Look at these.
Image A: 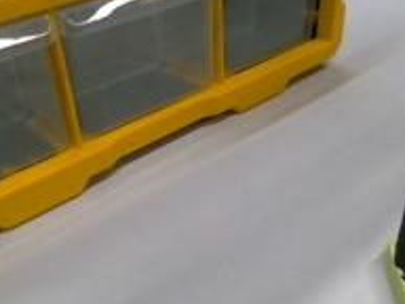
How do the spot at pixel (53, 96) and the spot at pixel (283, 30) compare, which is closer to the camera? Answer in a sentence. Looking at the spot at pixel (53, 96) and the spot at pixel (283, 30), the camera sits closer to the spot at pixel (53, 96).
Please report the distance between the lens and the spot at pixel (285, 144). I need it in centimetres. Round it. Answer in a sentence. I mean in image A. Seen from the camera, the spot at pixel (285, 144) lies at a depth of 31cm.
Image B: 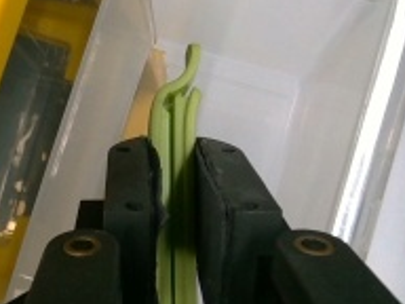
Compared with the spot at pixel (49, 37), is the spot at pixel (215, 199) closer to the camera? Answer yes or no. yes
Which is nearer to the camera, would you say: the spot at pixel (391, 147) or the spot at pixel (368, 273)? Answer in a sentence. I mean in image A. Between the spot at pixel (391, 147) and the spot at pixel (368, 273), the one that comes first in depth is the spot at pixel (368, 273).
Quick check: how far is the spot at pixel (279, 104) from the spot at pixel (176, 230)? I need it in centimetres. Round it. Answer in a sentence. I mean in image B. The spot at pixel (176, 230) lies at a distance from the spot at pixel (279, 104) of about 13cm.
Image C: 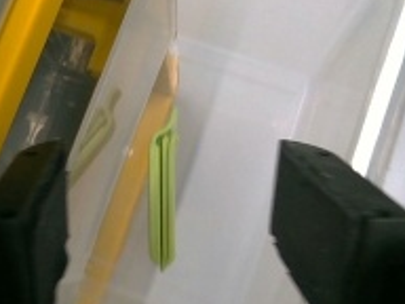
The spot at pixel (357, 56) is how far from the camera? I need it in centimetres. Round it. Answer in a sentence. From the viewpoint of this photo, the spot at pixel (357, 56) is 15cm away.
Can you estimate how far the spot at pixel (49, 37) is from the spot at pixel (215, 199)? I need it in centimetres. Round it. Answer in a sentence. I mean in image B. The spot at pixel (215, 199) and the spot at pixel (49, 37) sit about 15cm from each other.
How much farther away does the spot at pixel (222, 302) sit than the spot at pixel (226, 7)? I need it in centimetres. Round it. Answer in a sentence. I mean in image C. The front-to-back separation from the spot at pixel (226, 7) back to the spot at pixel (222, 302) is 12cm.
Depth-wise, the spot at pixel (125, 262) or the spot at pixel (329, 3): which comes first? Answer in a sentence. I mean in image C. Of the spot at pixel (125, 262) and the spot at pixel (329, 3), the camera is closer to the spot at pixel (329, 3).
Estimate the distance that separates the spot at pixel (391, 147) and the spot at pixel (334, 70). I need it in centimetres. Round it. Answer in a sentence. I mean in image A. The distance from the spot at pixel (391, 147) to the spot at pixel (334, 70) is 14cm.
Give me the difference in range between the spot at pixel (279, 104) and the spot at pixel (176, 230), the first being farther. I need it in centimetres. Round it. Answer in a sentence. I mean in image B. Relative to the camera, the spot at pixel (279, 104) is deeper than the spot at pixel (176, 230) by 12cm.
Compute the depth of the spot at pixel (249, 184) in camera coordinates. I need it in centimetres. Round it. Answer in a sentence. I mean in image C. The spot at pixel (249, 184) has a depth from the camera of 32cm.
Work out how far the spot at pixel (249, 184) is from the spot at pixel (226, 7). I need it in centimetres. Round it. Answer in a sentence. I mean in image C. In the real scene, the spot at pixel (249, 184) and the spot at pixel (226, 7) are separated by 16cm, point to point.
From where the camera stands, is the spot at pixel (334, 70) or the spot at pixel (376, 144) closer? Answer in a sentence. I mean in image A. Of the spot at pixel (334, 70) and the spot at pixel (376, 144), the lower depth value goes to the spot at pixel (376, 144).
